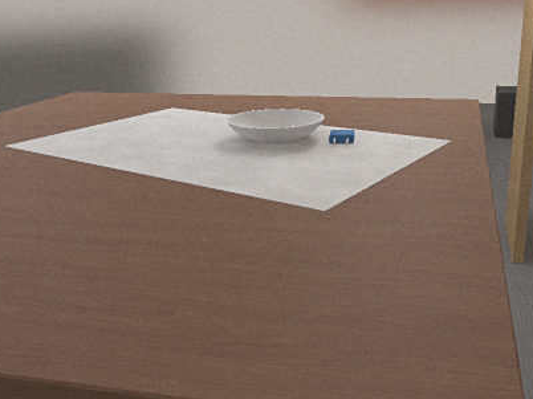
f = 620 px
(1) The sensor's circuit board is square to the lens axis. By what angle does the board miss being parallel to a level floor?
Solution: 71 deg
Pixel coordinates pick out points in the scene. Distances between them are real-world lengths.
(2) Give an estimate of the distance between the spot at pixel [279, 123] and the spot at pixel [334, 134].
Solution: 0.13 meters
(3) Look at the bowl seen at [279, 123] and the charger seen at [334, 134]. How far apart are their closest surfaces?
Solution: 0.02 meters
